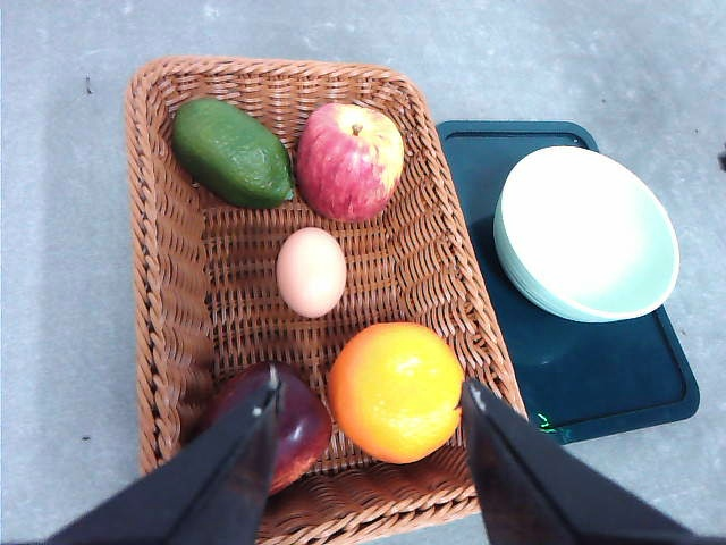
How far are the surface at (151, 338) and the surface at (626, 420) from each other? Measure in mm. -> 321 mm.
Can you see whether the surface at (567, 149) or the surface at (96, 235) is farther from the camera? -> The surface at (567, 149).
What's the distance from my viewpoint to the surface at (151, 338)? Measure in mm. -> 254 mm.
